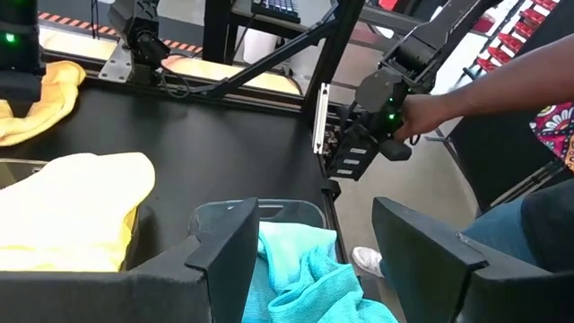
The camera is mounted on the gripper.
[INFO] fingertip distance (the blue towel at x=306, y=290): 20 cm
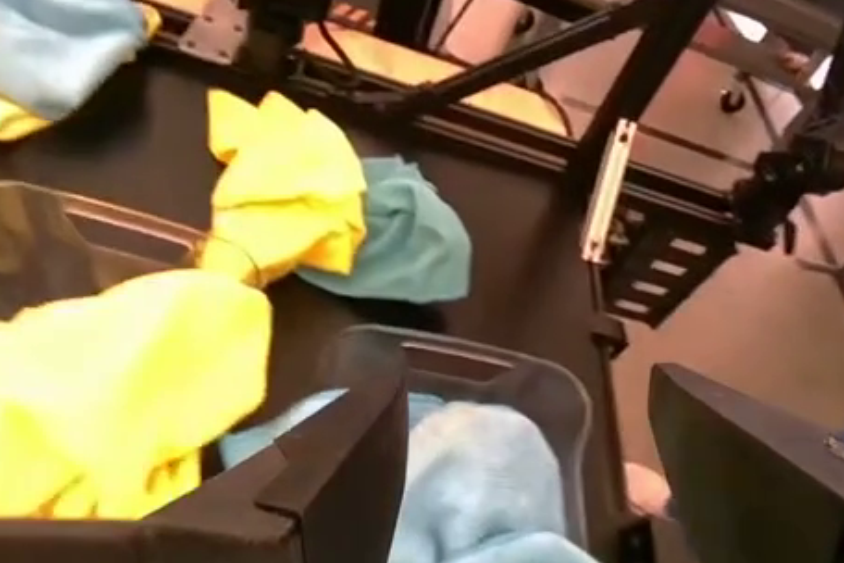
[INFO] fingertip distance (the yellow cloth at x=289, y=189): 37 cm
